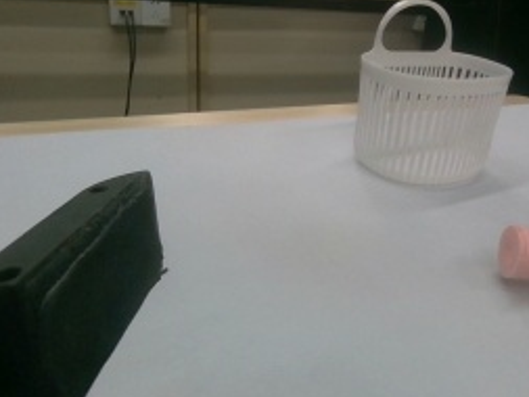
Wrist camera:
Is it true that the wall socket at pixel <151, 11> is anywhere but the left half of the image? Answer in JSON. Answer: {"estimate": "no"}
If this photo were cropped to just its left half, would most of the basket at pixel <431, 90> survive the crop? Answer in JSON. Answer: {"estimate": "no"}
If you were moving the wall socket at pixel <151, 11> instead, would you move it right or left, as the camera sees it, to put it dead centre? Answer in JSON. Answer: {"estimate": "right"}
